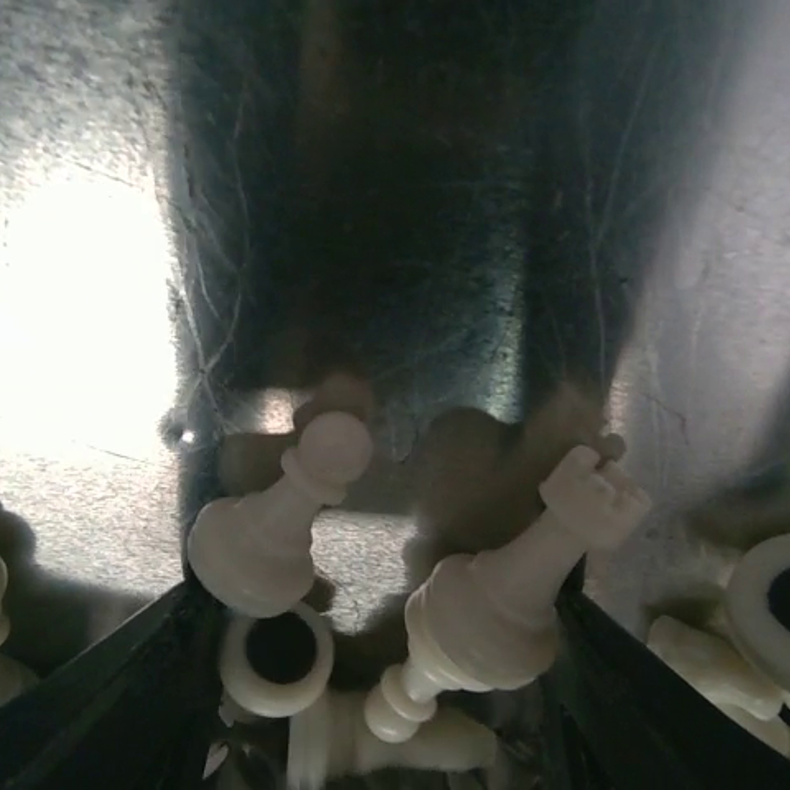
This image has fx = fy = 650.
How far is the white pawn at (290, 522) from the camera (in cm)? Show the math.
Real span ≈ 2.6 cm
Endpoints: (207, 590), (368, 461)
Span in the image = √((368 - 207)² + (590 - 461)²) = 206 px
Distance from the camera = focal length × real span / span in the image = 650 × 2.6 / 206 = 8.2 cm
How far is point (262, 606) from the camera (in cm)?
8.1
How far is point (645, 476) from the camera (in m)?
0.08
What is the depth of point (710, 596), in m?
0.09
